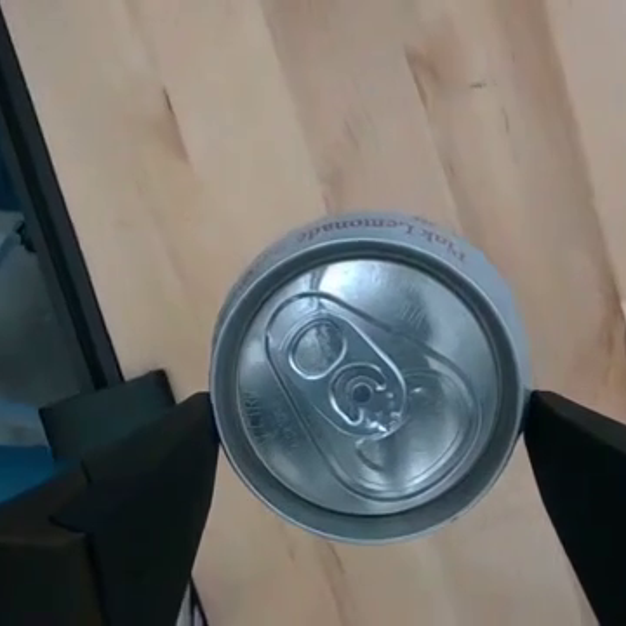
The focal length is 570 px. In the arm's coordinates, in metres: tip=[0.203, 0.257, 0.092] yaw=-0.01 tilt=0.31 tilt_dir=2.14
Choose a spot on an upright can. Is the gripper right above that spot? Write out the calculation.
Upright can: at (367, 386)
Spot straight below the gripper: (380, 413)
Gap right in the picture ≈ -0.001 m
Gap up in the picture ≈ 0.008 m
Picture right, in the arm's axes = (cos(yaw), sin(yaw)) = (cos(-0.01), sin(-0.01)) = (1.000, -0.010)
Picture up, in the arm's axes = (-sin(yaw), cos(yaw)) = (0.010, 1.000)
Move = gap right * picture right + gap up * picture up = -0.001 * (1.000, -0.010) + 0.008 * (0.010, 1.000) = (-0.001, 0.008) m
Target = tip + move = (0.203, 0.257) + (-0.001, 0.008) = (0.202, 0.265) m
Length of the move = sqrt((-0.001)^2 + 0.008^2) = 0.008 m
Lined up (within 0.02 m)? 0.008 < 0.02, so yes
